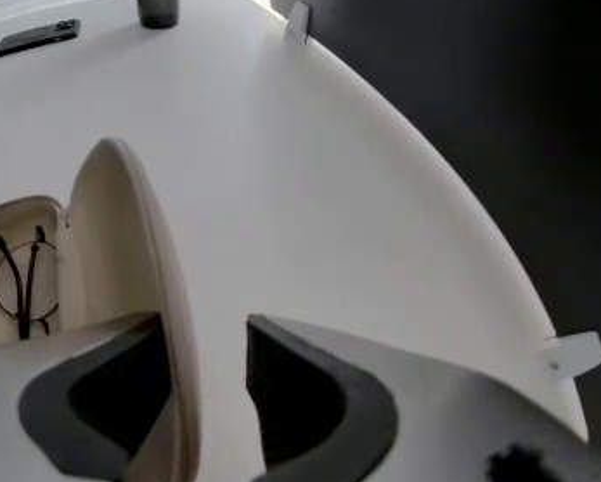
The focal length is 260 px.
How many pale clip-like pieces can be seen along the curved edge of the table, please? Two
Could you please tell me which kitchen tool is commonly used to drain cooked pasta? A colander
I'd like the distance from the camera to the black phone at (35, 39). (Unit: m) About 0.185m from the camera.
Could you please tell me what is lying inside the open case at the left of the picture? A pair of glasses
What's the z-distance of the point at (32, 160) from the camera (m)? Looks like 0.144m.
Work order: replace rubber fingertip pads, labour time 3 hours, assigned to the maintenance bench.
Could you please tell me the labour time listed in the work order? The work order lists a labour time of 3 hours.
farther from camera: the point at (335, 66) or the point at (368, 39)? That would be the point at (335, 66).
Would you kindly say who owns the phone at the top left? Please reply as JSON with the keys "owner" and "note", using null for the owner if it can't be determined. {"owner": null, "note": "The photo does not show who owns the phone."}
